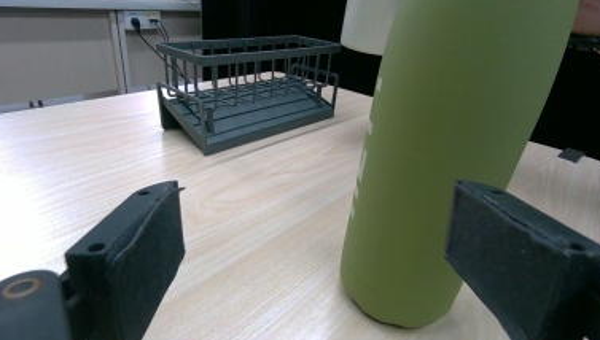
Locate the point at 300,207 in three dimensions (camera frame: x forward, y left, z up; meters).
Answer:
(0.298, 0.000, -0.032)

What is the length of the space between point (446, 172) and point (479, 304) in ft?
0.400

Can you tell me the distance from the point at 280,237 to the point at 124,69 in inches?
65.02

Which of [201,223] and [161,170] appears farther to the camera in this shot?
[161,170]

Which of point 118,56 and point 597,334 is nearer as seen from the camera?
point 597,334

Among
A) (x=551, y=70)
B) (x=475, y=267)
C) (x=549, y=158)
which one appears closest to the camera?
(x=475, y=267)

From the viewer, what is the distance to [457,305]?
0.215 meters

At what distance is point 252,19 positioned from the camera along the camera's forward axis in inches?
60.83

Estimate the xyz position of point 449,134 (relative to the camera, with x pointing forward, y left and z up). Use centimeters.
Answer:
(13.9, -5.9, 1.4)

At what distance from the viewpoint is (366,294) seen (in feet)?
0.630

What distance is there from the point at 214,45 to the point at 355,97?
11.71 inches

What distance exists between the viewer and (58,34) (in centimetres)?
135.9

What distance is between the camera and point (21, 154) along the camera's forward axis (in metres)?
0.331

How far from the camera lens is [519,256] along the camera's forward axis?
0.236ft

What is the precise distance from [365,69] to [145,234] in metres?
1.174

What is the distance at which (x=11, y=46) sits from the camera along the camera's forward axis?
1.269 metres

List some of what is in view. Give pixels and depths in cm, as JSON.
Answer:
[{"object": "green bottle", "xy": [451, 142], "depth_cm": 14.0}]

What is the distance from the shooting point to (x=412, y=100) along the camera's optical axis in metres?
0.142
